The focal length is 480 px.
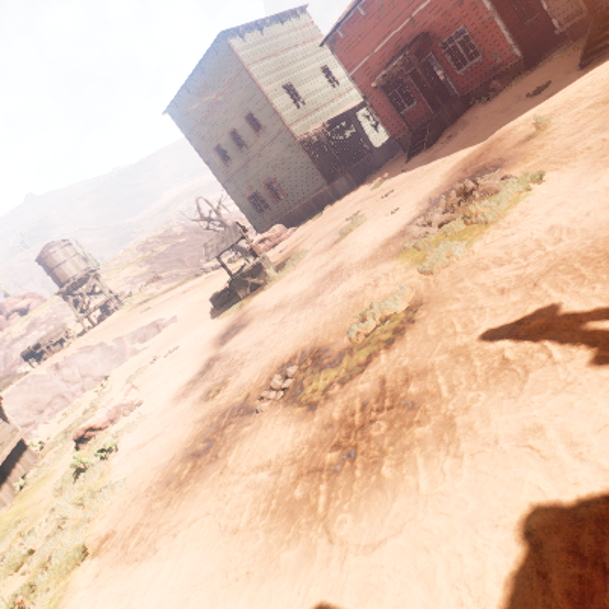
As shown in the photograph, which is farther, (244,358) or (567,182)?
(244,358)

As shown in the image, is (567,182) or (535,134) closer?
(567,182)

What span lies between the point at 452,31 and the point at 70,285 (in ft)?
96.5

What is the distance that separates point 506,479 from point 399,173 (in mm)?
16831

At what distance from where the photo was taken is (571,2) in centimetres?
1507

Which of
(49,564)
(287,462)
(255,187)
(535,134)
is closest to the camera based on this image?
(287,462)

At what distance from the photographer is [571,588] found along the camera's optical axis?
2367mm

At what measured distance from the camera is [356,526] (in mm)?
3688

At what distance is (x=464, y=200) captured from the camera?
7.78 m

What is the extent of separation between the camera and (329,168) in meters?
27.5

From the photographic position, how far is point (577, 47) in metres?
14.4

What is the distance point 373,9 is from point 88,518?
2191 cm

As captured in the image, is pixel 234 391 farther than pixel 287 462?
Yes

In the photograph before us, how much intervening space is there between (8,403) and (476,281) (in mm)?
22423

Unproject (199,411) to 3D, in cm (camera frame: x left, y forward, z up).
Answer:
(185, 890, -182)

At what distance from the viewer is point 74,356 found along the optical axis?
23133mm

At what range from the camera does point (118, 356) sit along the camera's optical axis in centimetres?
2262

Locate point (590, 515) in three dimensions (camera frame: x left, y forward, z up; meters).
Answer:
(-1.45, 2.58, -1.05)

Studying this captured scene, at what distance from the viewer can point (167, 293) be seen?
33.8 metres

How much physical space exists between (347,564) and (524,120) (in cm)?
1169

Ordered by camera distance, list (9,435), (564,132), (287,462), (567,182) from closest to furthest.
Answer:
(287,462) → (567,182) → (564,132) → (9,435)

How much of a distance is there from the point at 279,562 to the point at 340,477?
79 cm

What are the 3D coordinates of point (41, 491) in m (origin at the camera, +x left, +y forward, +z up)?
(5.78, 11.37, -4.03)
